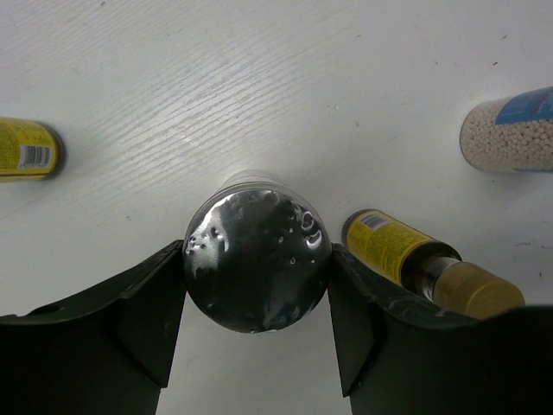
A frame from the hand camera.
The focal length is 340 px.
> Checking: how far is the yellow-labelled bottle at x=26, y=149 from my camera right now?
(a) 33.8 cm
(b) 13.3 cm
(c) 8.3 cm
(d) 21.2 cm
(d)
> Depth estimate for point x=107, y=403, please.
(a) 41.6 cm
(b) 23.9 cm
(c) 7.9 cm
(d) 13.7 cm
(c)
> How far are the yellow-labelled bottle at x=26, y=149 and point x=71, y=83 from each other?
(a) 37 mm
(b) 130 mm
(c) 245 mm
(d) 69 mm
(d)
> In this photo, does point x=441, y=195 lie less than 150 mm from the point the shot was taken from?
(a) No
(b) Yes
(a)
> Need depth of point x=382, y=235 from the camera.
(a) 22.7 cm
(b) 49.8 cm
(a)
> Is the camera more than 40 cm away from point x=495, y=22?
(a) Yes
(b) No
(b)
